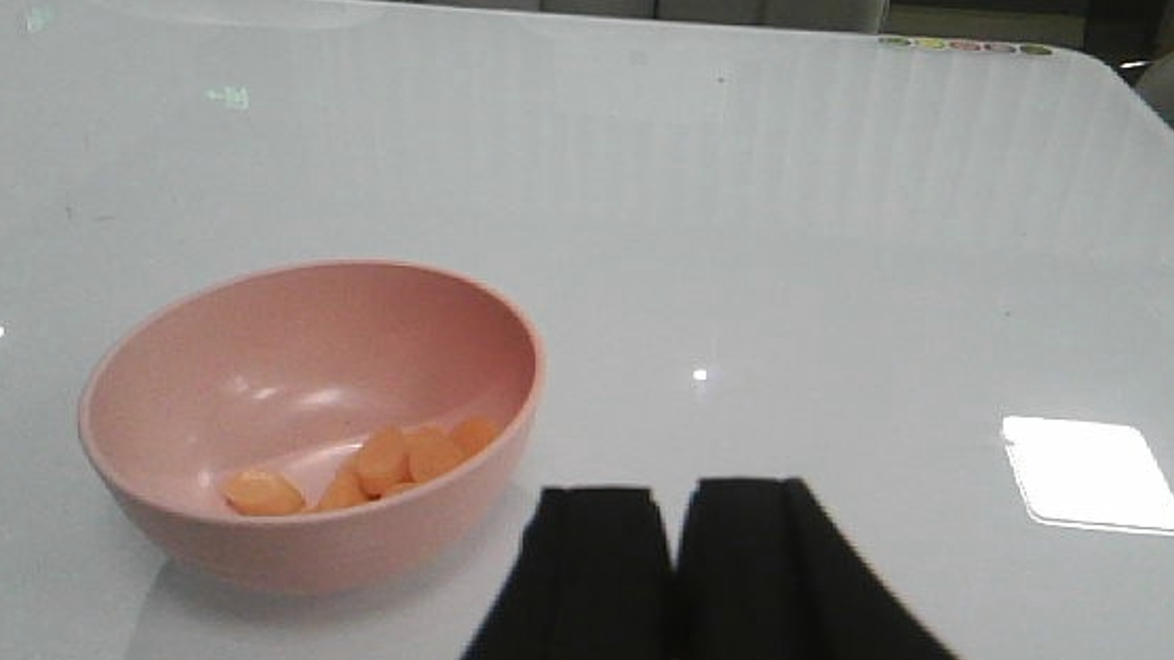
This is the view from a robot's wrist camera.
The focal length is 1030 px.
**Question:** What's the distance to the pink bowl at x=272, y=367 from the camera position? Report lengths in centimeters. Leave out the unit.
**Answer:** 37.1

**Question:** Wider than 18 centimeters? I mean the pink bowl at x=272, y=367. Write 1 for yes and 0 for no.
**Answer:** 0

